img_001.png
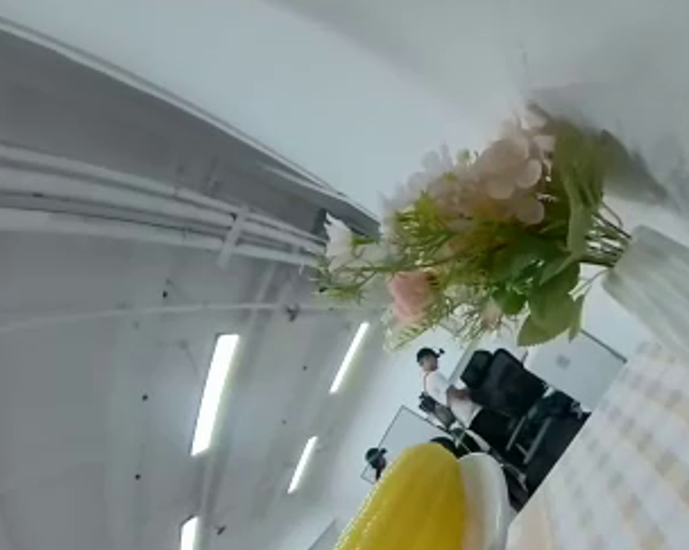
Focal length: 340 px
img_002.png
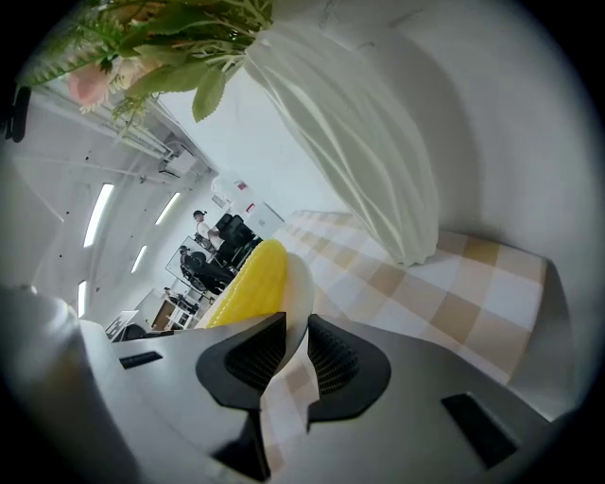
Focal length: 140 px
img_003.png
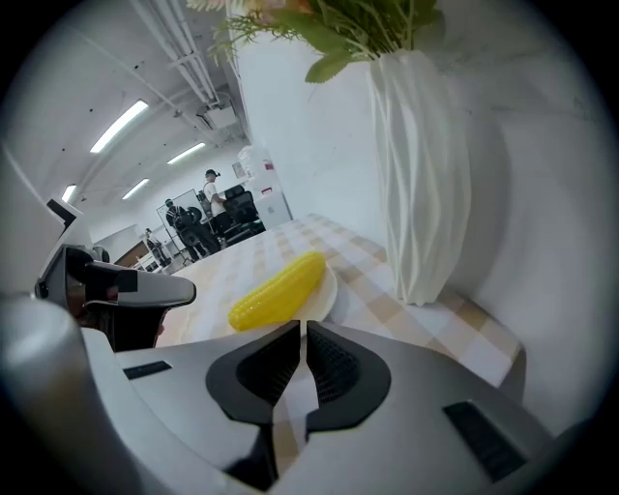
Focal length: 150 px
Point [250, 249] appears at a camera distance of 0.42 m.
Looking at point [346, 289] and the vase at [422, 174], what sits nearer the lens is the vase at [422, 174].
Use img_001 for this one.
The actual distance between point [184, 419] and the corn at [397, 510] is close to 4.16 m.
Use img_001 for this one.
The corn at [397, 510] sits 0.11 m from the camera.
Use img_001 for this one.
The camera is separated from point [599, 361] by 1.36 m.
